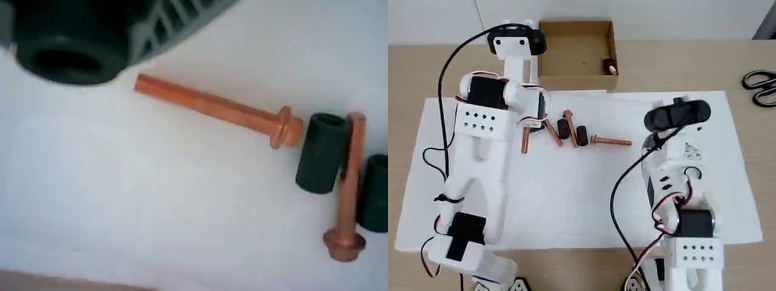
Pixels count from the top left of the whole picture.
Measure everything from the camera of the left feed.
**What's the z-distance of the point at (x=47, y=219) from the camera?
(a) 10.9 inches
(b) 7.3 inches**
(b)

